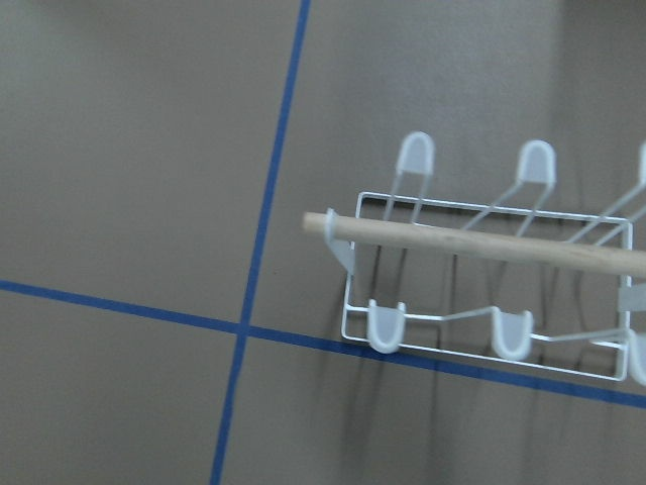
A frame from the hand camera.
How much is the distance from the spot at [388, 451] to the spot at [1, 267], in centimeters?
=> about 42.8 cm
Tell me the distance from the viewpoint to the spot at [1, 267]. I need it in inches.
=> about 19.1 in
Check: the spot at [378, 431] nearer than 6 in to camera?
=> no
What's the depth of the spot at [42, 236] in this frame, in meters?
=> about 0.482 m
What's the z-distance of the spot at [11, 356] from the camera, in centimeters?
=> about 46.6 cm
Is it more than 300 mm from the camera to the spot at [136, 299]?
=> yes
